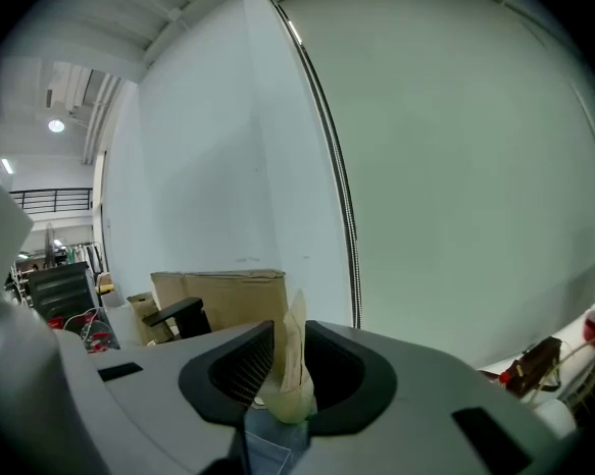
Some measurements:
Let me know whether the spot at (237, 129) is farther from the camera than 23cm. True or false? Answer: true
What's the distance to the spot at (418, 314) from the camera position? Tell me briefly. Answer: 33.8cm, roughly.
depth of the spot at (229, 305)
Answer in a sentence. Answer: I'd estimate 27.1cm.
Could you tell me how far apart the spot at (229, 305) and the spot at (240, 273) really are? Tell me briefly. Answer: About 7.4cm apart.
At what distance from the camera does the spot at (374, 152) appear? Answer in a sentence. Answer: It's 34.2cm away.
